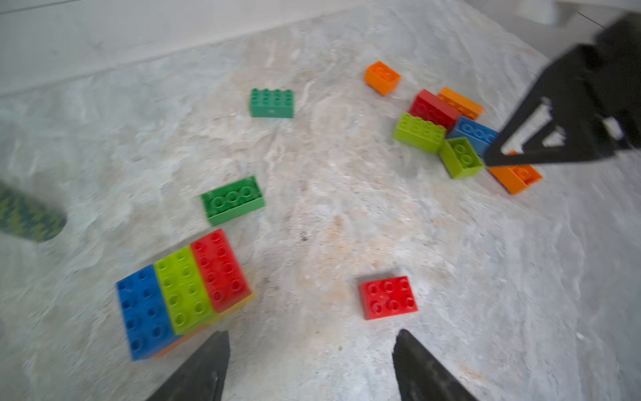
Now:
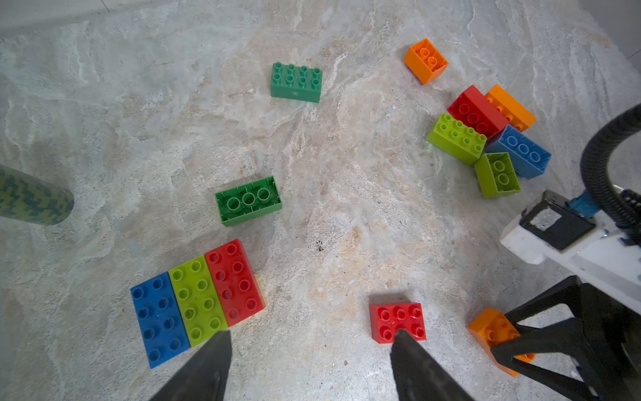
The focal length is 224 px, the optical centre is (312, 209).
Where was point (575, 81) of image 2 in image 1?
[513, 82]
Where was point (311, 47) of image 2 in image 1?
[284, 78]
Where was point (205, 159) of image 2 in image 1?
[192, 171]
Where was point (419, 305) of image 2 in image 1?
[406, 277]
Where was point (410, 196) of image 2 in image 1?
[384, 185]
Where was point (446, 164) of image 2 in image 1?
[414, 156]
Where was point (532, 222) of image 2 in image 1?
moved
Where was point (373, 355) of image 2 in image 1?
[368, 337]
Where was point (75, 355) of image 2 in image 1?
[54, 368]
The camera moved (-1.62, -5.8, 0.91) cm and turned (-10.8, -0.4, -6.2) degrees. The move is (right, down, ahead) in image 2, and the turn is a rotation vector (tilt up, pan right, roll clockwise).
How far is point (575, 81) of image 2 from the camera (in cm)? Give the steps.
Same point in image 1: (513, 82)
Lens distortion: small, but non-square pixels can throw off triangulation
Depth by eye: about 33.6 cm
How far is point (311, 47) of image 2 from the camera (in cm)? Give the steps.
Same point in image 1: (284, 78)
Lens distortion: small, but non-square pixels can throw off triangulation
Depth by eye: about 31.4 cm
